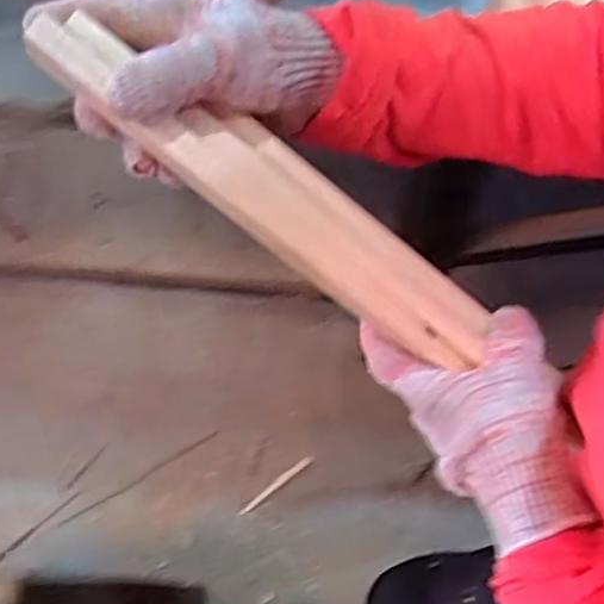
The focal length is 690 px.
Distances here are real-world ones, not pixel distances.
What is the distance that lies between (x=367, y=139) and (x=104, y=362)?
3.374ft

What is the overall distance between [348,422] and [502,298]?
36.7 cm

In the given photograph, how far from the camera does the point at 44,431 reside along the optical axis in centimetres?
124.9

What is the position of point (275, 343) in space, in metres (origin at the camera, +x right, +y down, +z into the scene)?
(-0.050, 0.081, 1.323)

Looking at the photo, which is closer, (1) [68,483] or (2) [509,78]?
(2) [509,78]

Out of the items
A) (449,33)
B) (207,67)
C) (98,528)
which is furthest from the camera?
(98,528)

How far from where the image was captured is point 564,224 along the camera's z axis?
0.84m

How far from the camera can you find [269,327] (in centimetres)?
133.0

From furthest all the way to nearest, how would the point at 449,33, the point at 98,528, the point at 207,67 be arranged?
the point at 98,528, the point at 449,33, the point at 207,67

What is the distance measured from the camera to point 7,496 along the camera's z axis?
1195 millimetres

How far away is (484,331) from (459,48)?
6.02 inches

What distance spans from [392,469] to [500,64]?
0.97 meters

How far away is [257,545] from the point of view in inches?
46.54

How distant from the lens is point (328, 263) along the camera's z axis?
372mm

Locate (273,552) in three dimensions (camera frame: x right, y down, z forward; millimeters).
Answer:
(-49, 434, 1178)

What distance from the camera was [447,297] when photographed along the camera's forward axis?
39.0 cm

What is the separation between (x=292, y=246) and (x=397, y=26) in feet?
0.41

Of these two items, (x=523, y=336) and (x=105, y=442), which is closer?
(x=523, y=336)

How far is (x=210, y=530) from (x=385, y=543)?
1.007ft

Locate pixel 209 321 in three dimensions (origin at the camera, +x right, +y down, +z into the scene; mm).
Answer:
(-179, 37, 1330)

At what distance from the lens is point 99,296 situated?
1316 mm

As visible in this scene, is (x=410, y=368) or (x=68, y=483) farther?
(x=68, y=483)

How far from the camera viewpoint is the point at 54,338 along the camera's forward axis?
1.29m
